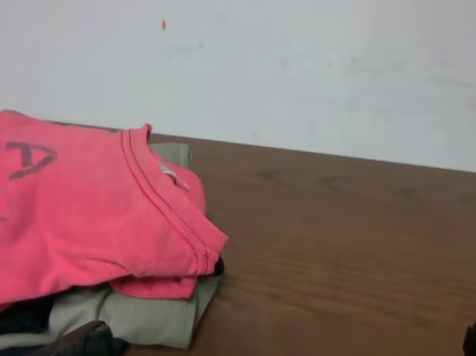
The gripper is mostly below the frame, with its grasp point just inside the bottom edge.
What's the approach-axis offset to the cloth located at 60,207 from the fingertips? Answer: around 0.143 metres
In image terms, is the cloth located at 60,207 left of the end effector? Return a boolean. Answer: true
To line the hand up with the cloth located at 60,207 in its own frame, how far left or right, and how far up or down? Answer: left 0.148 metres / down 0.032 metres
